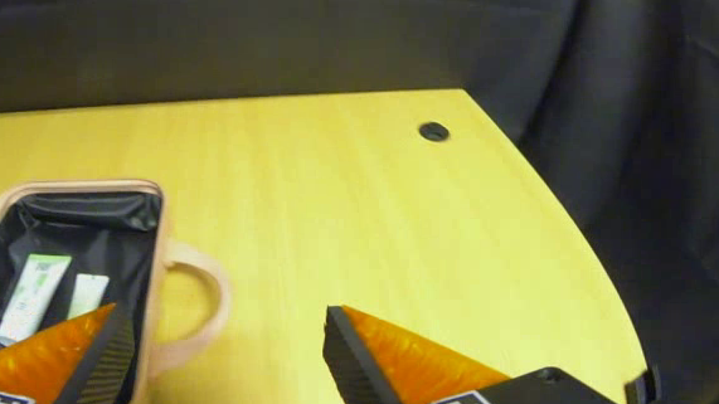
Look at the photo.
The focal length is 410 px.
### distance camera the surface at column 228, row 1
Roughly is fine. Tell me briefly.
The surface at column 228, row 1 has a depth from the camera of 47 cm.

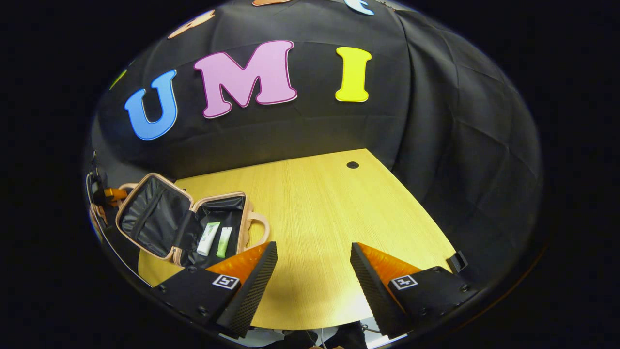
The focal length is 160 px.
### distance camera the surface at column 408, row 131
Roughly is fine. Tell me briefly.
The surface at column 408, row 131 has a depth from the camera of 71 cm.

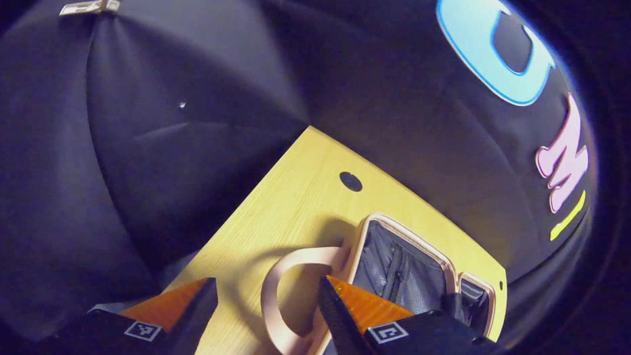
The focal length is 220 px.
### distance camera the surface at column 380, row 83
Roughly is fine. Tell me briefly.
The surface at column 380, row 83 has a depth from the camera of 38 cm.

